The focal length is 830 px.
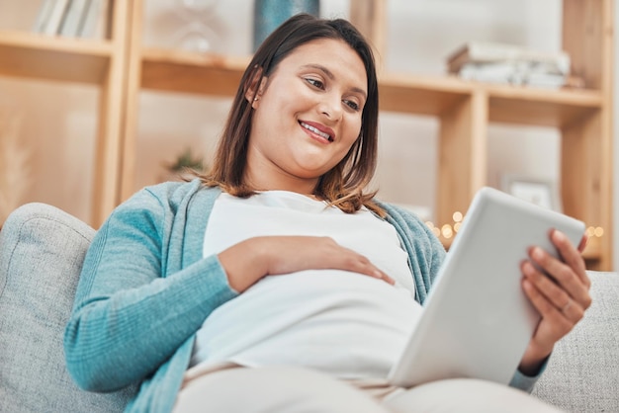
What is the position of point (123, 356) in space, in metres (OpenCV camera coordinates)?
(-0.24, 0.20, 1.09)

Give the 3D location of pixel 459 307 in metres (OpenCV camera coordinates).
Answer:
(0.18, 0.12, 1.00)

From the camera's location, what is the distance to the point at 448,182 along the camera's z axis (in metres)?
2.66

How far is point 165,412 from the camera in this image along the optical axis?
1.00 meters

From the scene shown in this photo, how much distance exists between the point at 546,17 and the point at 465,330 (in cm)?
210

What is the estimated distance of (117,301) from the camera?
1.10 meters

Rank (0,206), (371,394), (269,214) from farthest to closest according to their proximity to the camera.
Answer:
(0,206)
(269,214)
(371,394)

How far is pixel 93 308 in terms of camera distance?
3.66ft

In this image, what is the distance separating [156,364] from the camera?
44.1 inches

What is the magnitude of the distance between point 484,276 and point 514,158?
194cm

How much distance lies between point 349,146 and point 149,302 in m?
0.57

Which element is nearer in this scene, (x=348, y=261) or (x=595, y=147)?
(x=348, y=261)

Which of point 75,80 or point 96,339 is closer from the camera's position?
point 96,339

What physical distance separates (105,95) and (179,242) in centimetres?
125

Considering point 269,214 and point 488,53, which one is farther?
point 488,53

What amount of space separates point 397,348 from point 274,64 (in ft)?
2.11

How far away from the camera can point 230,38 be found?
2.64 meters

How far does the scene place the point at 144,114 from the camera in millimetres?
2586

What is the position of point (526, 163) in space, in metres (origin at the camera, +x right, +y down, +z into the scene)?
(0.74, -0.15, 2.86)

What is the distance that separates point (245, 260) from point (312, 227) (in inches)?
7.4

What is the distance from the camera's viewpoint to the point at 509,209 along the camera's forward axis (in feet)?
3.16

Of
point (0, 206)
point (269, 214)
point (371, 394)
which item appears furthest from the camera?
point (0, 206)

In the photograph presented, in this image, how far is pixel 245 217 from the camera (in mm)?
1281
